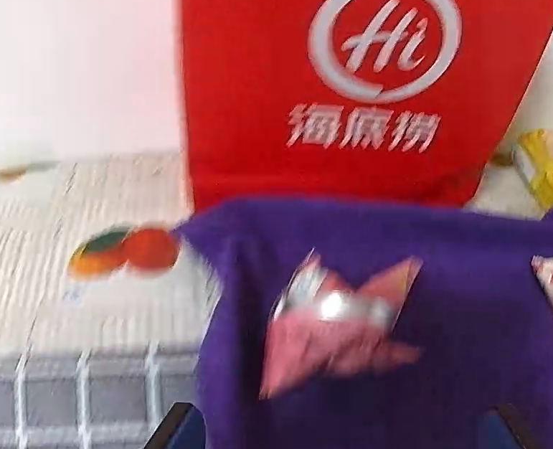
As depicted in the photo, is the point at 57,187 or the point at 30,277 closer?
the point at 30,277

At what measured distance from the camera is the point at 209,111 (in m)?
0.255

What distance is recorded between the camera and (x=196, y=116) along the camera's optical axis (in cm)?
25.6

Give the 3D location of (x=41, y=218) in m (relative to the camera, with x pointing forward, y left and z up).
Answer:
(0.325, 0.192, 0.012)

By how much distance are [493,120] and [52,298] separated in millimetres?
324

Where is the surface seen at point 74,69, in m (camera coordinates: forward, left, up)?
(0.326, 0.171, 0.133)

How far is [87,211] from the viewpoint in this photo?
333 mm

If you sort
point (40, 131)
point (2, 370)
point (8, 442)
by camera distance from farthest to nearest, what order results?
point (40, 131)
point (2, 370)
point (8, 442)

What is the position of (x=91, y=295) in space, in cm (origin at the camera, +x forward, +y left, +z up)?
(27.6, 12.5, -4.3)

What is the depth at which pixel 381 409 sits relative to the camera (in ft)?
0.740

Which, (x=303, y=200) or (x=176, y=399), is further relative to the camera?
(x=303, y=200)

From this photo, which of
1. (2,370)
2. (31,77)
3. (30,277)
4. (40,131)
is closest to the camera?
(2,370)

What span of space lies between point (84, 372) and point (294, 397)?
0.411ft

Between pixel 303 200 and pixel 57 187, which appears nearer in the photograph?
pixel 303 200

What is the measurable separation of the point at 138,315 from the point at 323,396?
4.96 inches

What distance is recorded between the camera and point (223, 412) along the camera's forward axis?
19.1cm

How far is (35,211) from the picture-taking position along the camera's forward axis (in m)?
0.331

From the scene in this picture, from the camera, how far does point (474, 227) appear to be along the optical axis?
0.304m

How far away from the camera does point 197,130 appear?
0.867 ft

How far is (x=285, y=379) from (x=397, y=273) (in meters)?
0.086

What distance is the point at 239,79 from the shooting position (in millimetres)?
240

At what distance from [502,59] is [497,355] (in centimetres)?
19.3

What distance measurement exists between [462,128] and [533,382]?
0.178 m
